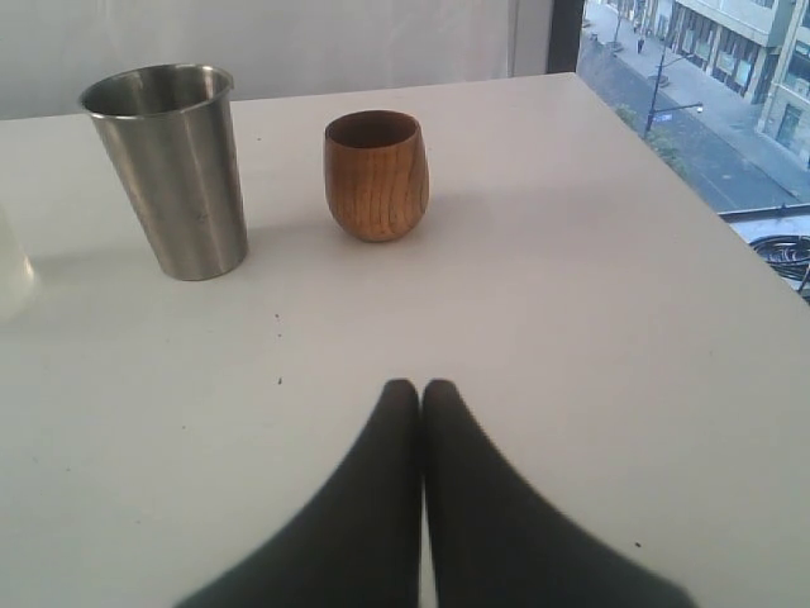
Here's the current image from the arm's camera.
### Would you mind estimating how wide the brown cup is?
3.0 in

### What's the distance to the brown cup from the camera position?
17.0 in

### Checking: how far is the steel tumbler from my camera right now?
15.1 in

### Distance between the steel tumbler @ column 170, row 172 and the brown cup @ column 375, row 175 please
5.2 in

